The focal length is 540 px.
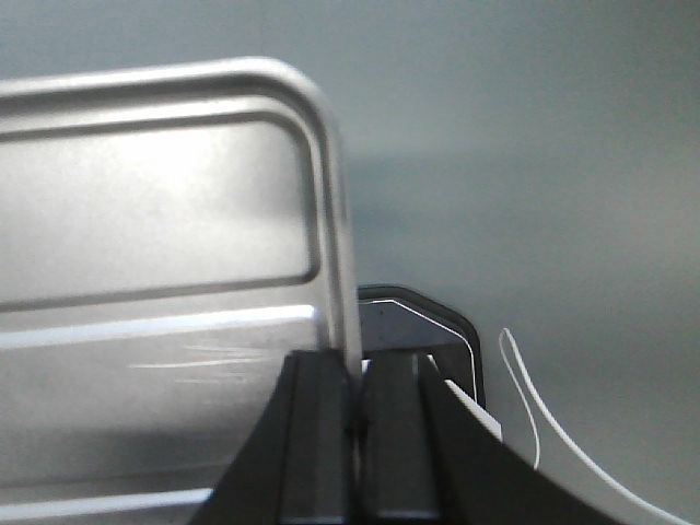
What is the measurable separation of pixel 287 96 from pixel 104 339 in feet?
0.214

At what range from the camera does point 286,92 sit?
0.121 m

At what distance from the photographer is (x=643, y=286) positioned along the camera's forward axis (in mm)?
1024

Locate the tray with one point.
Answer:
(154, 197)

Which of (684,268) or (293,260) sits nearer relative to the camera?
(293,260)

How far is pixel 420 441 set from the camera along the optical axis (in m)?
0.090

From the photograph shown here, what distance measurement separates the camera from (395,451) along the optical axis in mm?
88

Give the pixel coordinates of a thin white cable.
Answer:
(527,406)

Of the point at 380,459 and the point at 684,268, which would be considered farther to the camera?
the point at 684,268

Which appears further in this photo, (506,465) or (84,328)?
(84,328)

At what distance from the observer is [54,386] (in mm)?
114

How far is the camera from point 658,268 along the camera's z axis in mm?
1026

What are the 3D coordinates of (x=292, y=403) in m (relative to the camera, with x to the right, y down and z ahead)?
(-0.010, 0.029, 0.099)

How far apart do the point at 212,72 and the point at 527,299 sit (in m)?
0.958

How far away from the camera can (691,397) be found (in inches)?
29.27

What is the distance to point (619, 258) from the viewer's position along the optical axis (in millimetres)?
1011

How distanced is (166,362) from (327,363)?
1.33 inches

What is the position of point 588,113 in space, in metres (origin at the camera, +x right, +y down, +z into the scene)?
(0.435, -0.236, 0.978)

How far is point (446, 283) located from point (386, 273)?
4.39 inches
